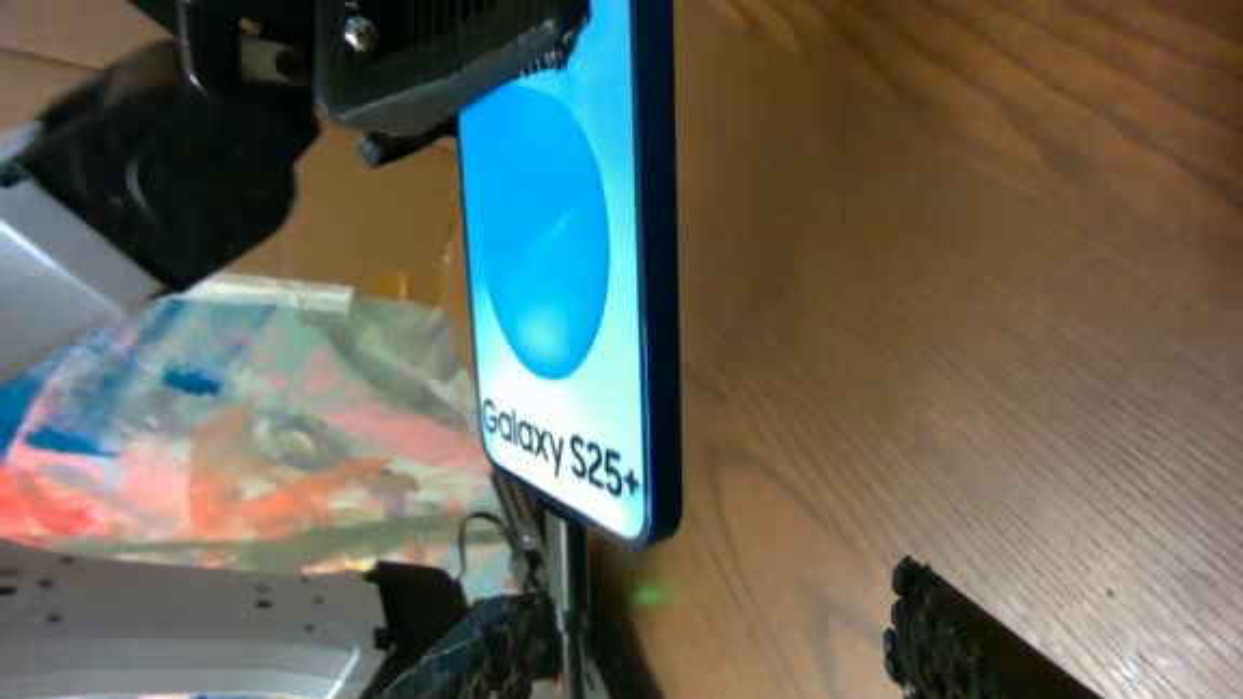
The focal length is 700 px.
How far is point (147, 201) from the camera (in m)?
0.214
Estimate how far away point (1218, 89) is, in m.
0.213
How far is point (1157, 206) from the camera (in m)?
0.226
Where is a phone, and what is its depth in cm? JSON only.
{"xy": [568, 136], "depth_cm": 11.9}
